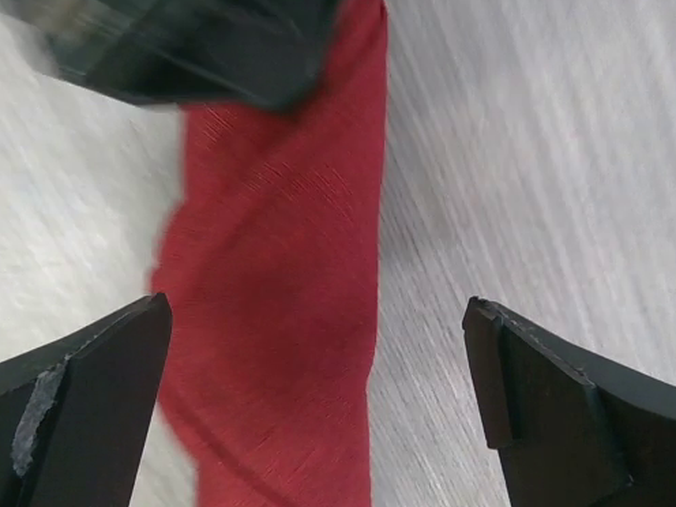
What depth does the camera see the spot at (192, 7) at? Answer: 8.4 cm
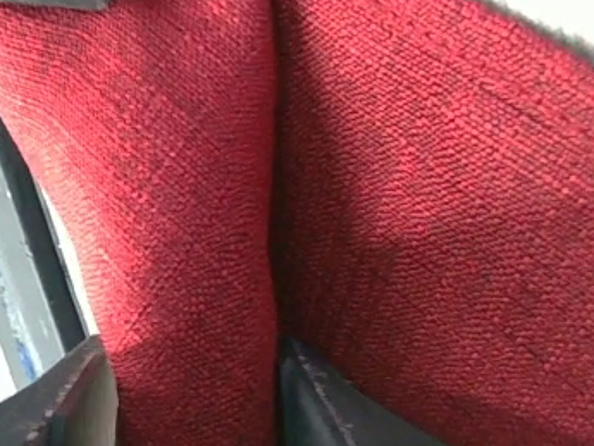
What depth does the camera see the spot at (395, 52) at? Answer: 10.8 cm
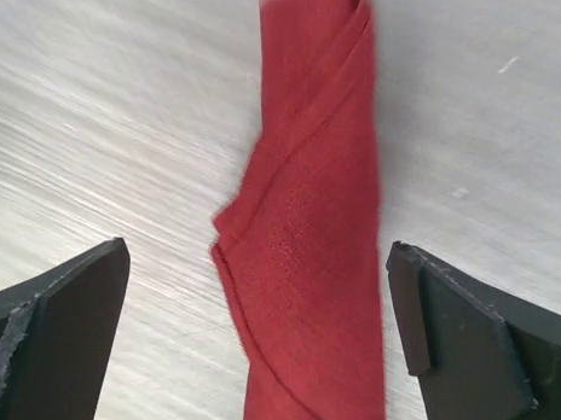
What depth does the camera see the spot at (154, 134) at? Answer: 25.7 cm
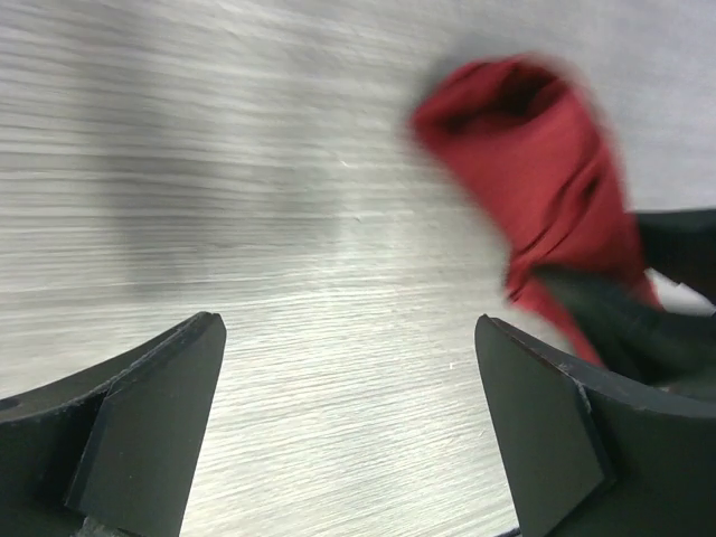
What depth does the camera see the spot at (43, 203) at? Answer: 13.6 cm
